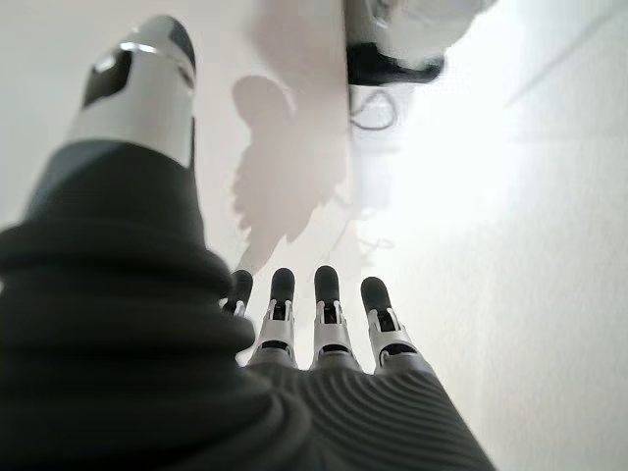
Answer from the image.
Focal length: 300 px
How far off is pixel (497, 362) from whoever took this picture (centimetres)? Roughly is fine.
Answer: Depth: 63 cm.
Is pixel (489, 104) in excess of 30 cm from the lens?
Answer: yes
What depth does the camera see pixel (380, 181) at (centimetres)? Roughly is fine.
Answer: About 60 cm.
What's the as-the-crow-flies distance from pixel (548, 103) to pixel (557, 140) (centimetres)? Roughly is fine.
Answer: ~6 cm
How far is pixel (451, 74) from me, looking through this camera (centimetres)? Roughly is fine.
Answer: The camera is 54 cm from pixel (451, 74).
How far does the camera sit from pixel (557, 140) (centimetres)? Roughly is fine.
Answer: Its depth is about 52 cm.
